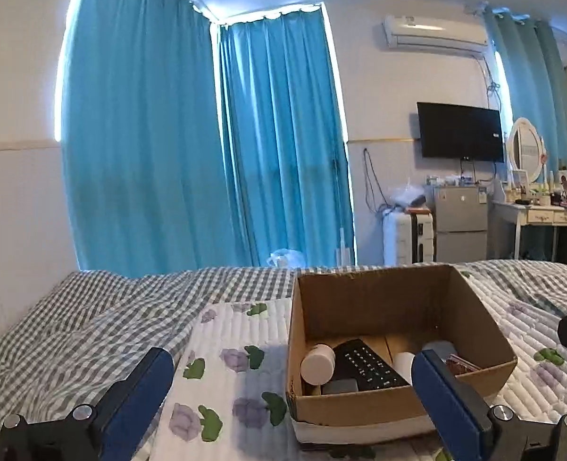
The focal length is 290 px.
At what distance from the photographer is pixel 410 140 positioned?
6.457ft

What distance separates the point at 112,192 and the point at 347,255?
1.75m

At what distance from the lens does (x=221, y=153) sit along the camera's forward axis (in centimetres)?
215.2

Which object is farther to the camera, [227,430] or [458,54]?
[458,54]

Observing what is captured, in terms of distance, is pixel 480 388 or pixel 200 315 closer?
pixel 480 388

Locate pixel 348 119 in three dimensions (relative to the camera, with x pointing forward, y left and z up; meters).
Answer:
(2.064, -0.485, 0.858)

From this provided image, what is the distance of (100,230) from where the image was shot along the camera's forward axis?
980mm

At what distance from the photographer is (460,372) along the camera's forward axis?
231mm

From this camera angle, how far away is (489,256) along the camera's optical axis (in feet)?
5.95

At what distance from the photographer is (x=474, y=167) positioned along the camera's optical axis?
6.101ft

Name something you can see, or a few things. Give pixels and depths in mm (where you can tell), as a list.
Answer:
- black remote (368,364): 293 mm
- open cardboard box (486,322): 248 mm
- red label (317,362): 276 mm
- grey checked sheet (43,347)

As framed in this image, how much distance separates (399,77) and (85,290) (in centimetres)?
233.3

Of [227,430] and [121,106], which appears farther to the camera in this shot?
[121,106]

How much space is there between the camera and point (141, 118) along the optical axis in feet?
3.96

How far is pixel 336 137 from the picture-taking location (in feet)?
7.08

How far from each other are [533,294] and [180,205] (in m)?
1.56

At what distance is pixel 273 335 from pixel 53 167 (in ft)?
2.83

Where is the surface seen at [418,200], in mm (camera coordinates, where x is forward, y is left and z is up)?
(1706, -850, 211)
